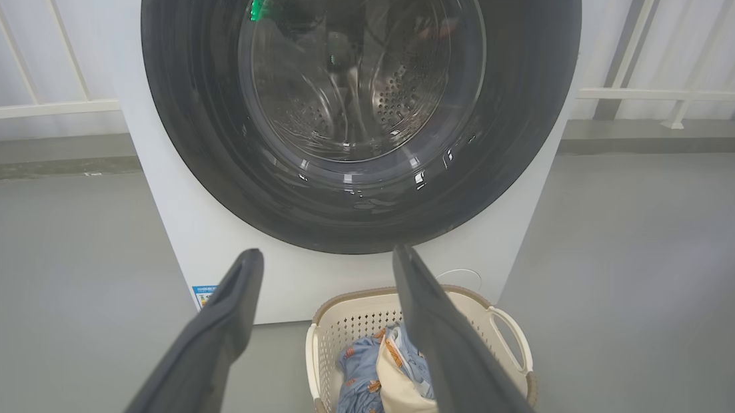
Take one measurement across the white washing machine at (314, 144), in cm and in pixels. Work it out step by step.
True span ≈ 58.5 cm
Opposite edges: (134, 144), (557, 144)
Span in pixels = 557 − 134 = 423 px
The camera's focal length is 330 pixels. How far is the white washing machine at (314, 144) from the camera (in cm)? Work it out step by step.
Distance from the camera = focal length × true span / span in pixels = 330 × 58.5 / 423 = 45.6 cm
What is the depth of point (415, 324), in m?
0.08
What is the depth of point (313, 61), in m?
0.42
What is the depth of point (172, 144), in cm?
39.9
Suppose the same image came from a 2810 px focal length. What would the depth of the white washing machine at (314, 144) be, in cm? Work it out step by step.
Distance from the camera = focal length × true span / span in pixels = 2810 × 58.5 / 423 = 388.6 cm
